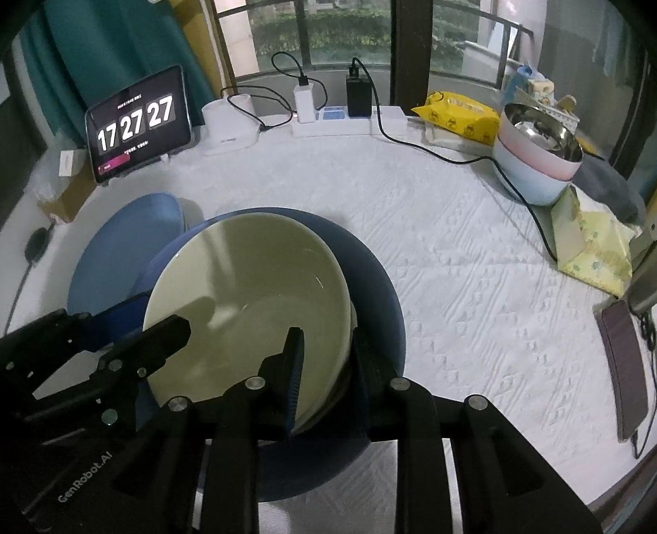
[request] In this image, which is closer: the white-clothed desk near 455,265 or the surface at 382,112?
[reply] I'd say the white-clothed desk near 455,265.
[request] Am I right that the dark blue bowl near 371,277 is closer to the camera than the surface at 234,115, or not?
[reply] Yep.
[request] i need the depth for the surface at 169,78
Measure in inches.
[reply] I'd estimate 12.3 in.
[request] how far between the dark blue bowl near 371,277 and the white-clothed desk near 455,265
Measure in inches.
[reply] My estimate is 5.2 in.
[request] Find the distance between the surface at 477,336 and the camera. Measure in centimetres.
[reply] The camera is 18.0 cm from the surface at 477,336.
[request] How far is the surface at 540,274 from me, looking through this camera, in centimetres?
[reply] The camera is 20.1 cm from the surface at 540,274.
